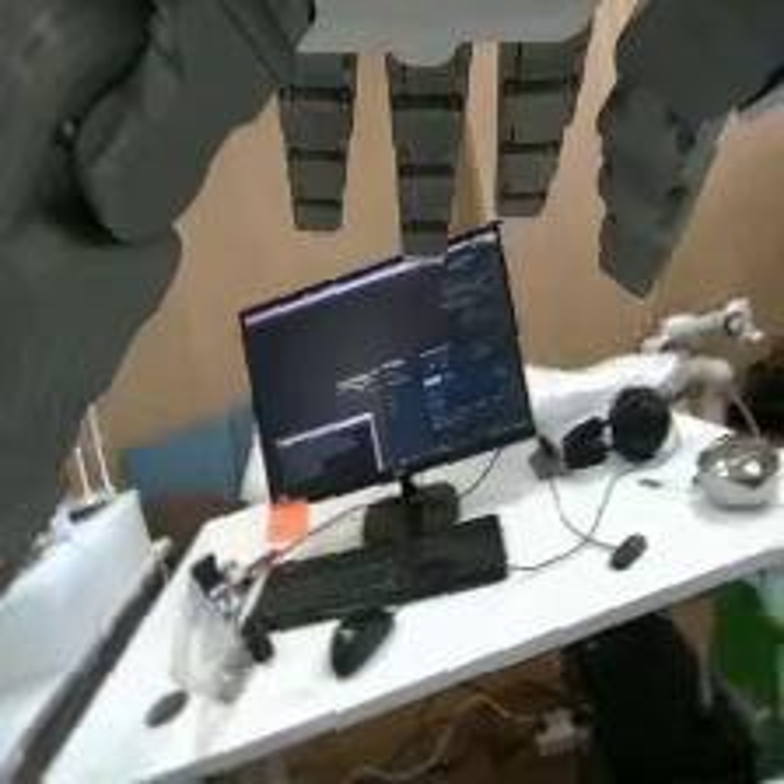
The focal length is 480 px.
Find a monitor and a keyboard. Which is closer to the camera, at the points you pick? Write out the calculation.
Monitor: at (397, 369), depth ≈ 94.6 cm
Keyboard: at (470, 554), depth ≈ 77.7 cm
Compare the depths: 77.7 < 94.6
Closer to the camera: keyboard
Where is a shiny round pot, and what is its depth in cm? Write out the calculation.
Pixel: (736, 470)
Edge pixels: (738, 435), (738, 505)
Span in pixels = 505 - 435 = 70 px
Real span ≈ 10.5 cm
Depth = focal length × real span / span in pixels = 480 × 10.5 / 70 = 72.0 cm
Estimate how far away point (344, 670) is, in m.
0.631
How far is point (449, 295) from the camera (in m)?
0.937
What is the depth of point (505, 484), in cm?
98.9
